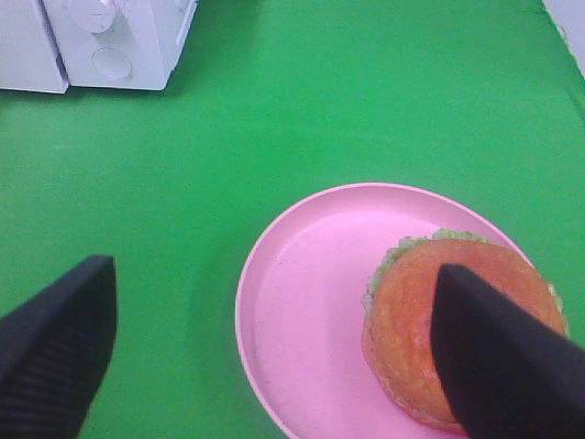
Operator: Before approaching the burger located at <403, 313>, how far must I move horizontally and vertically to be lined up?
Robot: 6.5 centimeters right and 10.3 centimeters down
Operator: Before approaching the pink plate located at <302, 318>, how far must I move horizontally and vertically to be lined up?
Robot: 1.8 centimeters right and 15.5 centimeters down
Operator: would 47 centimeters of forward travel leave the gripper short of the pink plate located at <302, 318>
Robot: no
Operator: Along the approach direction, how far must the gripper still advance to reach the burger located at <403, 313>?
Robot: 13.1 centimeters
